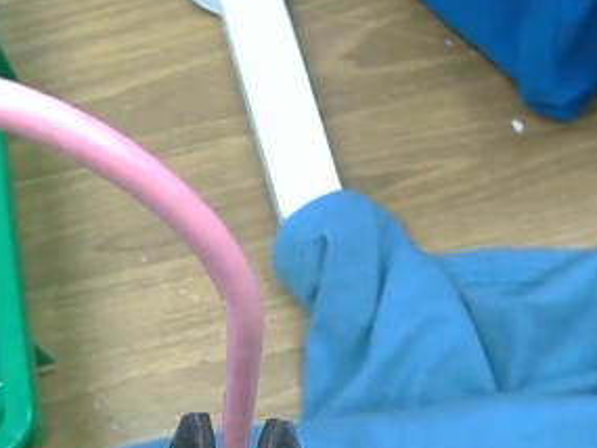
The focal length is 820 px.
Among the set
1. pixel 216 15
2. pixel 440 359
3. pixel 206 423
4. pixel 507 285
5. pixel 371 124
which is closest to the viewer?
pixel 206 423

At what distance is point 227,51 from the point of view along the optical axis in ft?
1.424

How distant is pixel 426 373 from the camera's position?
1.109ft

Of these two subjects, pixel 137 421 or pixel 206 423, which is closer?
pixel 206 423

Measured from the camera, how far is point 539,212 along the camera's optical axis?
39.5 centimetres

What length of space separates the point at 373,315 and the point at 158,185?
26.0 cm

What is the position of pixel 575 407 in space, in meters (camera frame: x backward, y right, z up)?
(-0.297, 0.102, -0.067)

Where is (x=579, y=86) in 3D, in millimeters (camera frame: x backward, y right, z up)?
(-385, 127, 61)

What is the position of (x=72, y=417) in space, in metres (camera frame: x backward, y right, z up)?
(-0.357, -0.101, -0.087)

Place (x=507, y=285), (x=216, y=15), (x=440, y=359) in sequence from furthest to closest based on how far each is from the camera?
(x=216, y=15)
(x=507, y=285)
(x=440, y=359)

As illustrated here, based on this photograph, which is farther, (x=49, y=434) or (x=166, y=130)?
(x=166, y=130)

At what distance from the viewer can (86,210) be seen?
1.308ft

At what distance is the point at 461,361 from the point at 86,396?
0.166 m

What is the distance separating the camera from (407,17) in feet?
1.446

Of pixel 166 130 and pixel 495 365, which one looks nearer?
pixel 495 365

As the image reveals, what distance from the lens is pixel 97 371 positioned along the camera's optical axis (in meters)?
0.366

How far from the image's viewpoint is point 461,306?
352 mm

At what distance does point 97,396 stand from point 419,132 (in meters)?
0.200

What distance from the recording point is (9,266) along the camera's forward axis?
0.320 m

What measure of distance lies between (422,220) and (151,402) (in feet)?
0.499

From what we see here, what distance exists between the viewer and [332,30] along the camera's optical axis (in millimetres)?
438

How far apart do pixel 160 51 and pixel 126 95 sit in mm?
30

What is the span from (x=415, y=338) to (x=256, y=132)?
0.125 m
